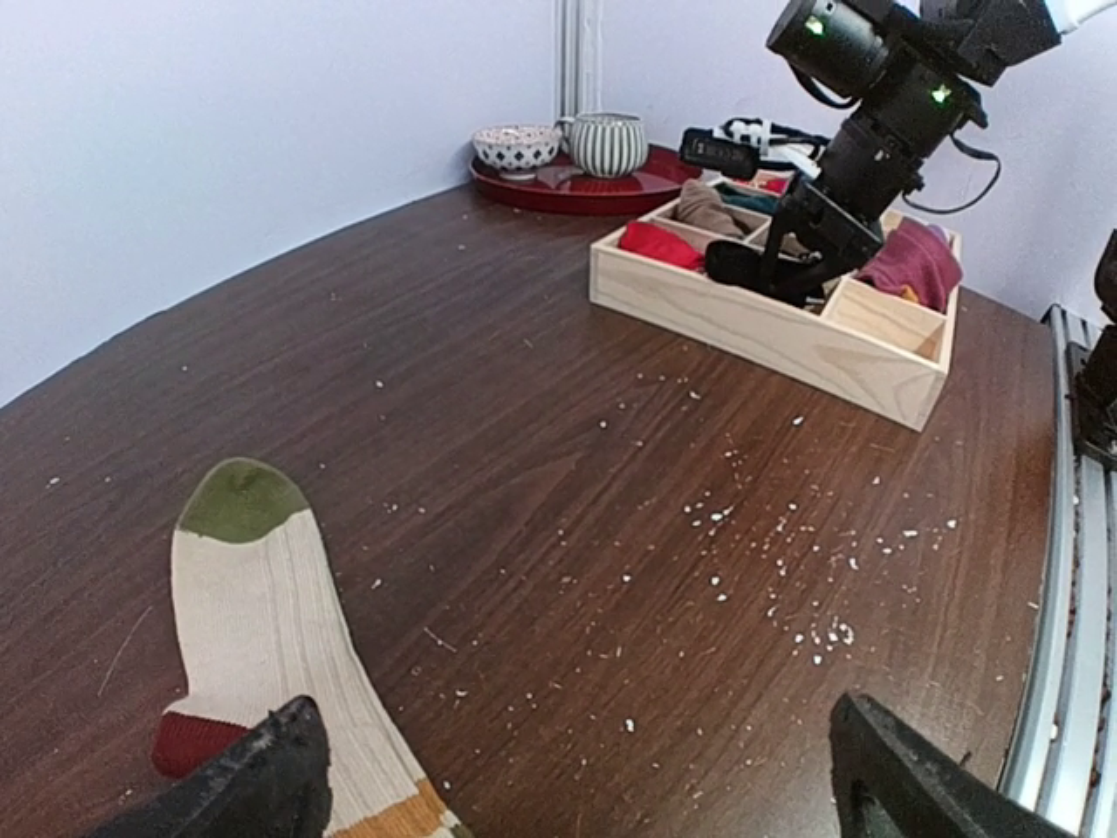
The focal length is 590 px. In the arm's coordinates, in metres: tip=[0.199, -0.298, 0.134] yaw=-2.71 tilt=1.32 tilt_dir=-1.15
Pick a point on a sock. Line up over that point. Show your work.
Sock: pixel (262, 627)
Spot straight below the gripper: below the image
Gap right in the image: about -0.137 m
Gap up in the image: about 0.080 m
Image right, in the arm's axes = (cos(yaw), sin(yaw)) = (cos(-2.71), sin(-2.71)) = (-0.908, -0.418)
Image up, in the arm's axes = (-sin(yaw), cos(yaw)) = (0.418, -0.908)
Move = gap right * image right + gap up * image up = -0.137 * (-0.908, -0.418) + 0.080 * (0.418, -0.908) = (0.158, -0.015) m
Target = tip + move = (0.199, -0.298) + (0.158, -0.015) = (0.357, -0.313) m
Length of the move = sqrt(0.158^2 + (-0.015)^2) = 0.159 m
Lined up before the move (within 0.02 m)? 0.159 >= 0.02, so no
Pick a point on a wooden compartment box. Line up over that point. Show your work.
Wooden compartment box: pixel (875, 348)
Spot straight below the gripper: below the image
Gap right in the image: about 0.189 m
Gap up in the image: about 0.261 m
Image right, in the arm's axes = (cos(yaw), sin(yaw)) = (cos(-2.71), sin(-2.71)) = (-0.908, -0.418)
Image up, in the arm's axes = (-sin(yaw), cos(yaw)) = (0.418, -0.908)
Move = gap right * image right + gap up * image up = 0.189 * (-0.908, -0.418) + 0.261 * (0.418, -0.908) = (-0.063, -0.316) m
Target = tip + move = (0.199, -0.298) + (-0.063, -0.316) = (0.136, -0.614) m
Length of the move = sqrt((-0.063)^2 + (-0.316)^2) = 0.322 m
Lined up before the move (within 0.02 m)? 0.322 >= 0.02, so no
